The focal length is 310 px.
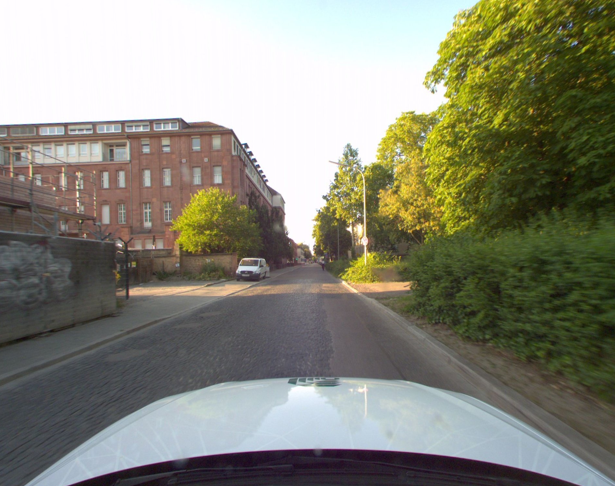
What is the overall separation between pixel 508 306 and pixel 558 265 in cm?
126

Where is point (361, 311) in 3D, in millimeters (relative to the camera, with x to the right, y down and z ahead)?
(1550, 1941, 8923)

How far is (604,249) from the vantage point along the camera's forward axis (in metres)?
3.28

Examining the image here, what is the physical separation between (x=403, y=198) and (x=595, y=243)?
26565mm

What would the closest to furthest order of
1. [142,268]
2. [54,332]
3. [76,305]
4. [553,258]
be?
[553,258], [54,332], [76,305], [142,268]

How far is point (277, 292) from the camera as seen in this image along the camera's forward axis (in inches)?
600

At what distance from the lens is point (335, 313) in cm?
848

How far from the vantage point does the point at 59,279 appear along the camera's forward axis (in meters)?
7.22

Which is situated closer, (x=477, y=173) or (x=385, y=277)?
(x=477, y=173)

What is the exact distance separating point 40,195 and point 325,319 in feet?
42.5

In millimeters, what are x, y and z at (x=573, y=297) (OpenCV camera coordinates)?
(3097, 629, 3609)

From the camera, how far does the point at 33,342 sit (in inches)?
243

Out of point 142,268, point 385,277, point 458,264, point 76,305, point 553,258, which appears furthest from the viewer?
point 142,268

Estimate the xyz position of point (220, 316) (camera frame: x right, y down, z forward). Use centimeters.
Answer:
(-244, 205, 880)

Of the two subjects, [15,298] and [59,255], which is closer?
[15,298]

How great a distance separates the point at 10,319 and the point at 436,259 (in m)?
8.53

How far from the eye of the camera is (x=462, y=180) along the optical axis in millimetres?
10733

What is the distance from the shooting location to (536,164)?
888cm

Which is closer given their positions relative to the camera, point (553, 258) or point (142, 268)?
point (553, 258)

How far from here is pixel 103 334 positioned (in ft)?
22.2

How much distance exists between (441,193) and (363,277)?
10166mm

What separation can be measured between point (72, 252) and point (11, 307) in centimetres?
193

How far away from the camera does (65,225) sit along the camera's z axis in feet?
45.6
